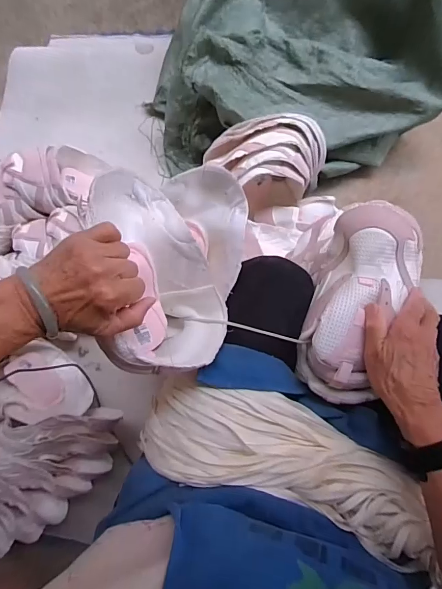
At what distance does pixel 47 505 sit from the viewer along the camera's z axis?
0.724 meters

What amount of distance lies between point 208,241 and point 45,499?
622 mm

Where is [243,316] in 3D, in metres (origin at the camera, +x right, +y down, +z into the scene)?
(0.028, 0.028, 0.462)

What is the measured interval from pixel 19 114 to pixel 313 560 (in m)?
1.180

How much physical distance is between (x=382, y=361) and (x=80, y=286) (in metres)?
0.301

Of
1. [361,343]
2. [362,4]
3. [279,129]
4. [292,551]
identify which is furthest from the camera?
[362,4]

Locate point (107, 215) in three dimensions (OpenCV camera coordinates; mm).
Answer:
(-118, -82, 386)

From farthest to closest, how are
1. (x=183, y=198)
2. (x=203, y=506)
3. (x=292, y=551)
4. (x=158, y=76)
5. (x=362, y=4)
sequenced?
(x=158, y=76) > (x=362, y=4) > (x=183, y=198) > (x=203, y=506) > (x=292, y=551)

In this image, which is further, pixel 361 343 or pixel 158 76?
pixel 158 76

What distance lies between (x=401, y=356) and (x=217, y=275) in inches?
9.29

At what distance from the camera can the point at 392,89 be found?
2.772 ft

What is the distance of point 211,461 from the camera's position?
41.9 cm

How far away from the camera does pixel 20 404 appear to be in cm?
71.6

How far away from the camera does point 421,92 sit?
0.850 metres

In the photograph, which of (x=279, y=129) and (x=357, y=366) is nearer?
(x=357, y=366)

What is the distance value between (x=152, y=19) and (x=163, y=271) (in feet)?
3.425

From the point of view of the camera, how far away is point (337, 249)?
46.6cm

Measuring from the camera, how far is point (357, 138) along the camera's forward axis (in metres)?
0.882

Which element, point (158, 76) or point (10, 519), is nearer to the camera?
point (10, 519)

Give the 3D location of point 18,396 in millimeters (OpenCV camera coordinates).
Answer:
(-400, 201, 733)

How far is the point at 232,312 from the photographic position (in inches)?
18.49

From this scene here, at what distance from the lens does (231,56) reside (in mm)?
806

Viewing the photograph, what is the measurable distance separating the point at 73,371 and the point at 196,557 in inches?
24.26
